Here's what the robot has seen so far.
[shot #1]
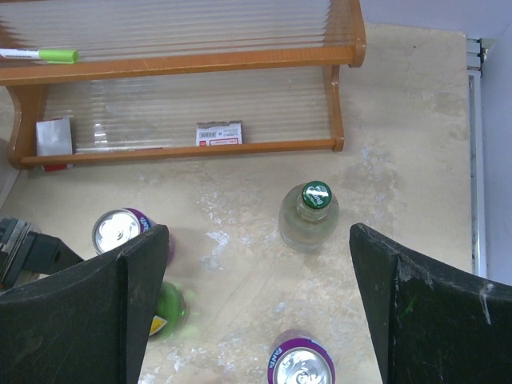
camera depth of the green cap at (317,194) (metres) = 0.283
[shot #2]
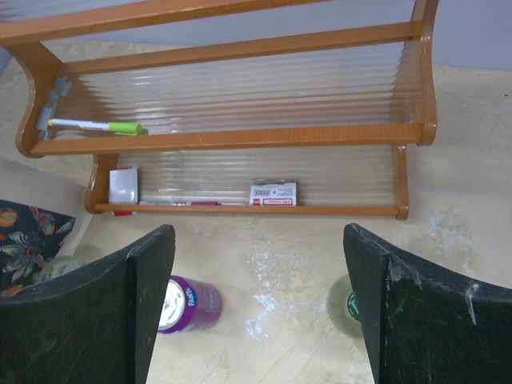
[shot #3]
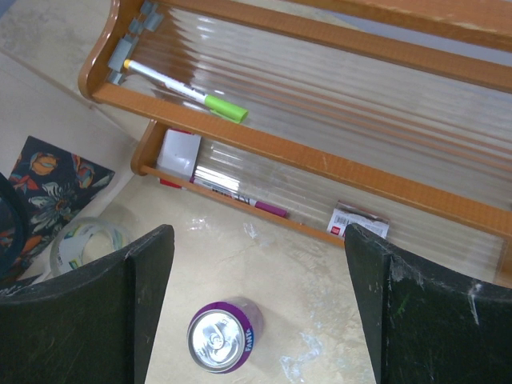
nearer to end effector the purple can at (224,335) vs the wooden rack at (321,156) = wooden rack
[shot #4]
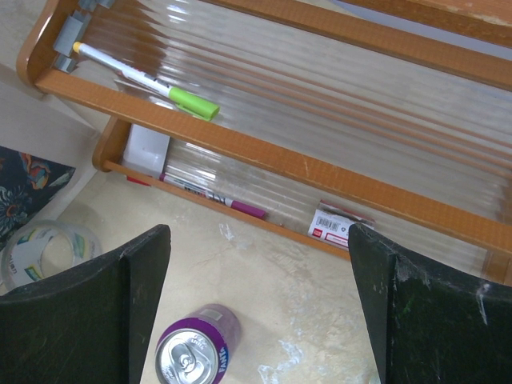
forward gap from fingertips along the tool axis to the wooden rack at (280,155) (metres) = 0.093
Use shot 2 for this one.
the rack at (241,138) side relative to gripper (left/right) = left
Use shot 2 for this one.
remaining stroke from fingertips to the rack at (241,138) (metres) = 0.182
